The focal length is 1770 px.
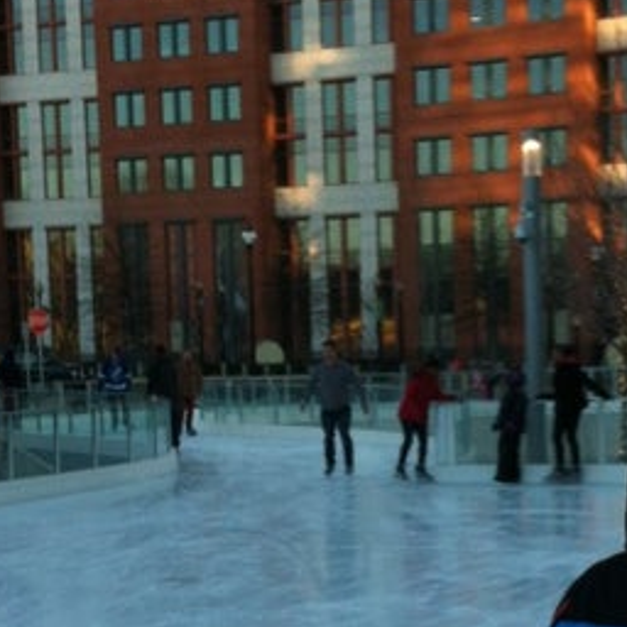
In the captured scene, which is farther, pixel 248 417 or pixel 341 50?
pixel 341 50

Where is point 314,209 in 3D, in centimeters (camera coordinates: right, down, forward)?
(5, -431, 7450)

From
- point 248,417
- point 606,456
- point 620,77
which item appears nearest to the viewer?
point 606,456

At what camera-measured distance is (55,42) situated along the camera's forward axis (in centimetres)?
7909

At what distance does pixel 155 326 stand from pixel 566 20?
828 inches

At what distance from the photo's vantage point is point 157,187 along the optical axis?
76.0 m

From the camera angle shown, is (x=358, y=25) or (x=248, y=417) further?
(x=358, y=25)

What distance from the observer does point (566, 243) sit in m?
64.4

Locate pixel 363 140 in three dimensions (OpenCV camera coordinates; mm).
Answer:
(2076, -7094, 74141)

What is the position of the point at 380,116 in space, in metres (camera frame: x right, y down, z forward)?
(2.77, -8.05, 73.79)

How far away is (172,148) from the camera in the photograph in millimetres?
75748

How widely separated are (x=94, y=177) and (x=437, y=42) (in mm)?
16880

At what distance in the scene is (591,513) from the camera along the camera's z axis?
54.6ft

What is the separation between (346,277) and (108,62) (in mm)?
13834

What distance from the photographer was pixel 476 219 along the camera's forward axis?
7125 centimetres

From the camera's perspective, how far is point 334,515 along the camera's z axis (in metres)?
17.0

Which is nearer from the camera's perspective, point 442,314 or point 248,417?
point 248,417

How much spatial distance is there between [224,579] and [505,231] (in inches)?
2316

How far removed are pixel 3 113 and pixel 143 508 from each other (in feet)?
208

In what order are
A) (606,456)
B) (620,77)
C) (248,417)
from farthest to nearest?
(620,77) > (248,417) > (606,456)

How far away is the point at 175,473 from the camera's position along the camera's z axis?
2304 cm

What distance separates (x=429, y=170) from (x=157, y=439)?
50662mm
